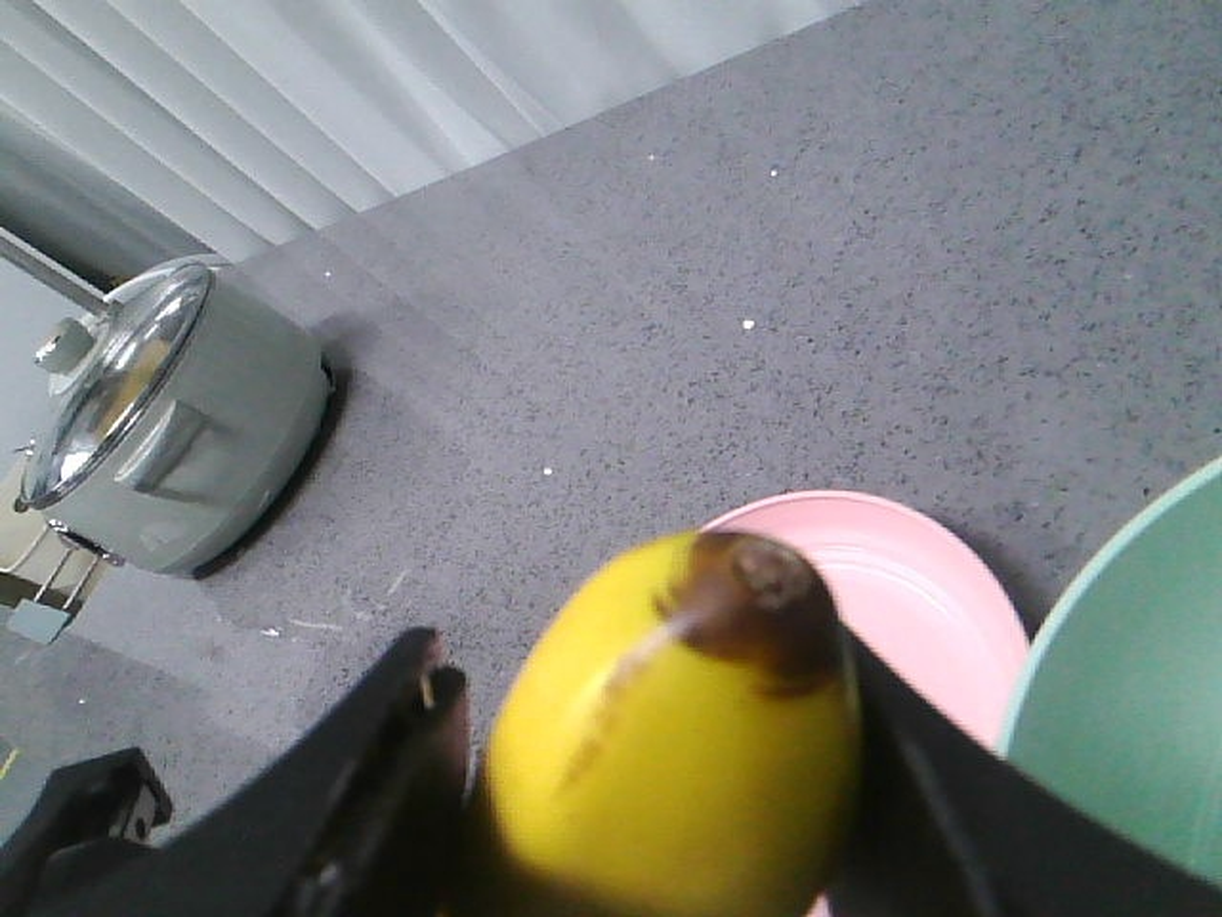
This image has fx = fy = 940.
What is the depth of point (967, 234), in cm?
44.1
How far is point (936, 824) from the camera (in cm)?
7.0
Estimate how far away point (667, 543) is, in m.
0.089
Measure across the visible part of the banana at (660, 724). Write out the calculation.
Physical size ≈ 3.3 cm
Opposite edges: (495, 724), (858, 724)
Size in pixels = 858 - 495 = 363 px
